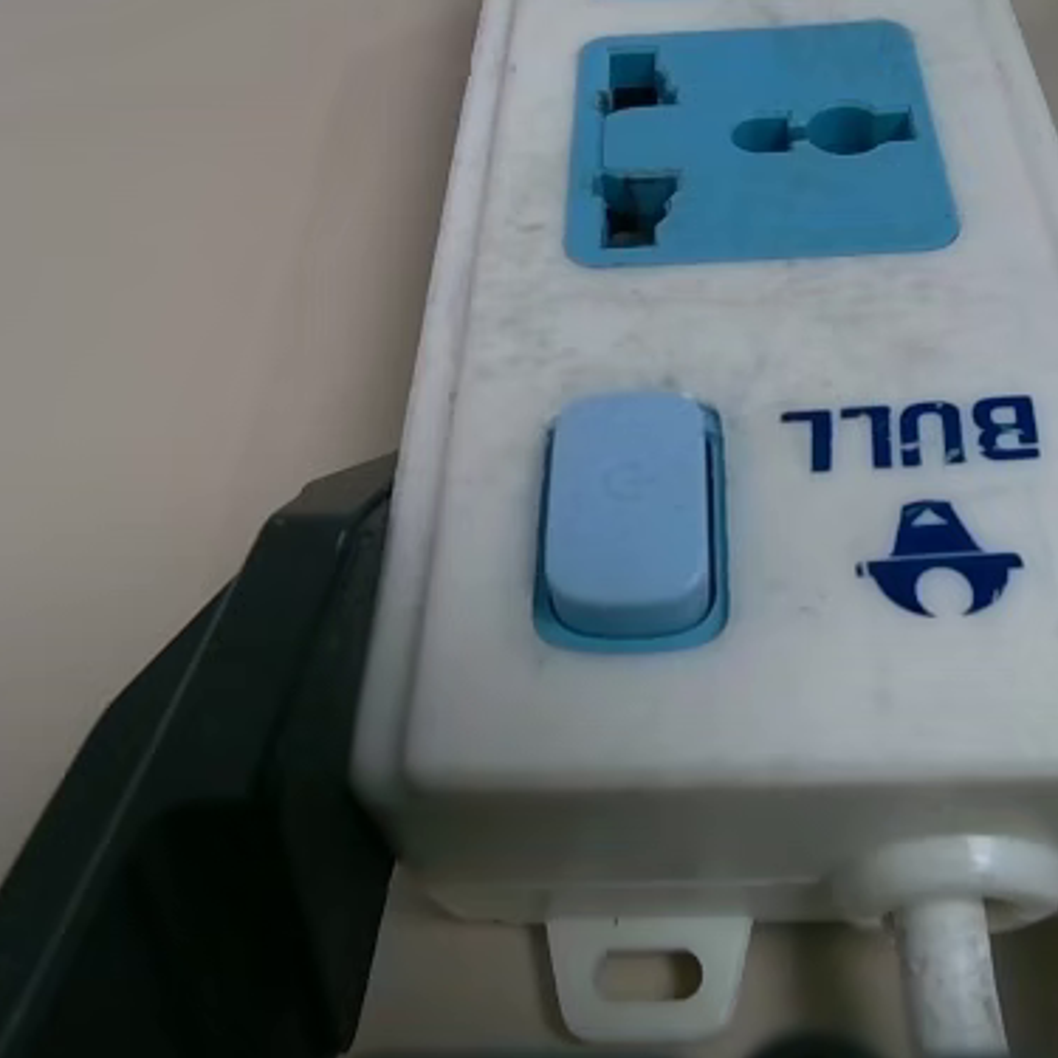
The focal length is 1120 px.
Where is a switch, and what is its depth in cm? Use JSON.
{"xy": [630, 469], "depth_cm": 7.4}
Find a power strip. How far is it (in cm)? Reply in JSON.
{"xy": [799, 605], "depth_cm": 7.1}
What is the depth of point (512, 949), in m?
0.083
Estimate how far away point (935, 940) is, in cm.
6.4
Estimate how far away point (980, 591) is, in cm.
7.0
